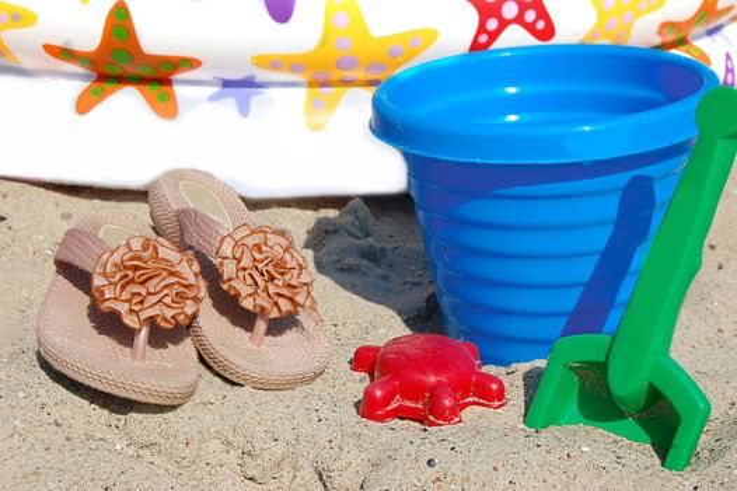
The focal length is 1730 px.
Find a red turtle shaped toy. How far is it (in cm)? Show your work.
Pixel: (425, 380)
Endpoints: (353, 371), (503, 385)
Apparent size = √((503 − 353)² + (385 − 371)²) = 151 px
Actual size ≈ 9.2 cm
Depth = focal length × actual size / apparent size = 1730 × 9.2 / 151 = 105.4 cm
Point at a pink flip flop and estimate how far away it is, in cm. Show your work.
Pixel: (244, 285)
Endpoints: (177, 170), (300, 383)
Apparent size = √((300 − 177)² + (383 − 170)²) = 246 px
Actual size ≈ 15.8 cm
Depth = focal length × actual size / apparent size = 1730 × 15.8 / 246 = 111.1 cm
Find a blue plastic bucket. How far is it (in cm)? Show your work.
Pixel: (540, 183)
Endpoints: (458, 337), (610, 48)
Apparent size = √((610 − 458)² + (337 − 48)²) = 327 px
Actual size ≈ 20.8 cm
Depth = focal length × actual size / apparent size = 1730 × 20.8 / 327 = 110.0 cm
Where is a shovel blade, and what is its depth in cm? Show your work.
Pixel: (601, 410)
Endpoints: (542, 375), (702, 428)
Apparent size = √((702 − 542)² + (428 − 375)²) = 169 px
Actual size ≈ 10.0 cm
Depth = focal length × actual size / apparent size = 1730 × 10.0 / 169 = 102.4 cm
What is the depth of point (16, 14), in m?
1.305
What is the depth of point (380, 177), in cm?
136.4
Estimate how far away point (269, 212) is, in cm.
136.6
